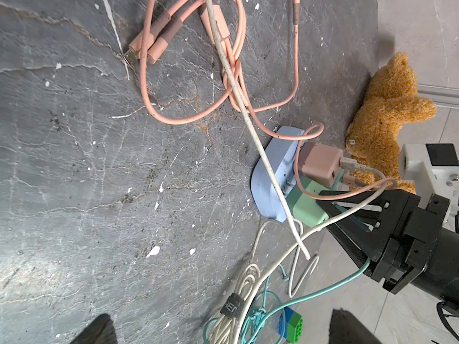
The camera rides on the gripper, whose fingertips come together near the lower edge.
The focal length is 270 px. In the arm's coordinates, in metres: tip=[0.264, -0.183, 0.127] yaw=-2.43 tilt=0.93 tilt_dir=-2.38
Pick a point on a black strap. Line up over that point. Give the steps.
Black strap: pixel (231, 305)
Where the gripper would land: (65, 217)
Offset right in the picture ≈ 0.146 m
Offset up in the picture ≈ -0.189 m
Picture right, in the arm's axes = (cos(yaw), sin(yaw)) = (cos(-2.43), sin(-2.43)) = (-0.757, -0.653)
Picture up, in the arm's axes = (-sin(yaw), cos(yaw)) = (0.653, -0.757)
Move = offset right · picture right + offset up · picture up = 0.146 · (-0.757, -0.653) + (-0.189) · (0.653, -0.757) = (-0.234, 0.048) m
Goal = tip + move = (0.264, -0.183) + (-0.234, 0.048) = (0.030, -0.135) m
Distance to move = √((-0.234)² + 0.048²) = 0.239 m
Lined up before the move (within 0.02 m)? 0.239 ≥ 0.02, so no
